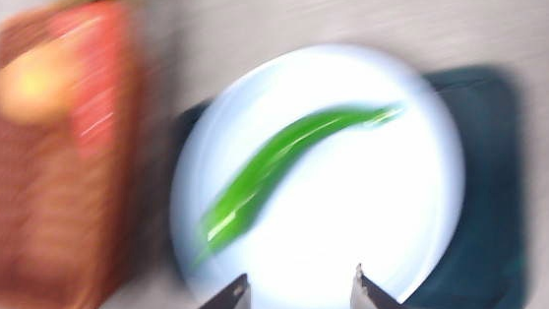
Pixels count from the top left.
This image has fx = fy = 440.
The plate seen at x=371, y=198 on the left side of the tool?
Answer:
Nope
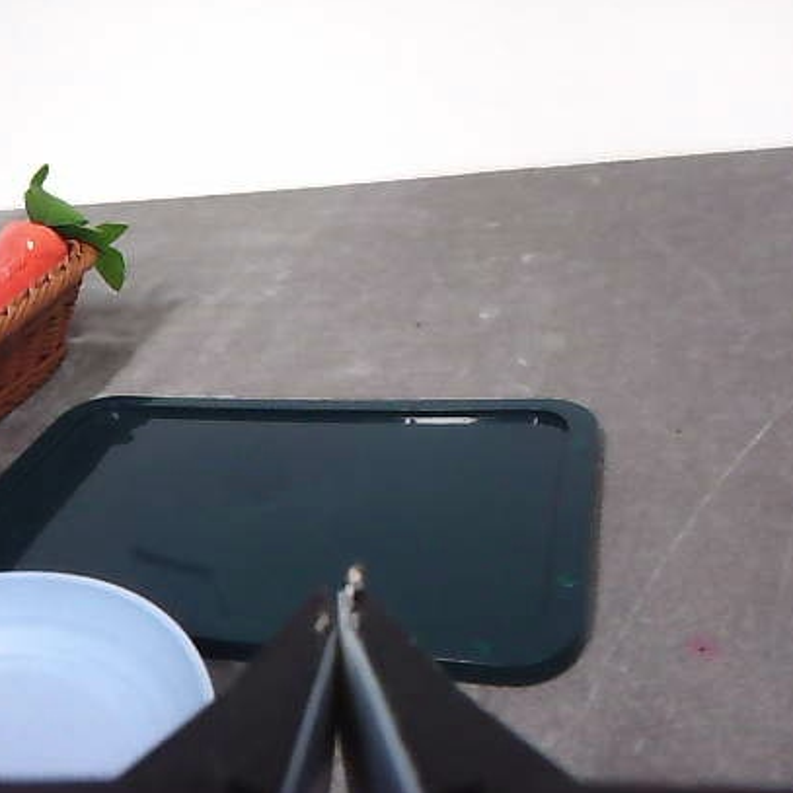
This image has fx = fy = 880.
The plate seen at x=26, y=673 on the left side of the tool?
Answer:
Yep
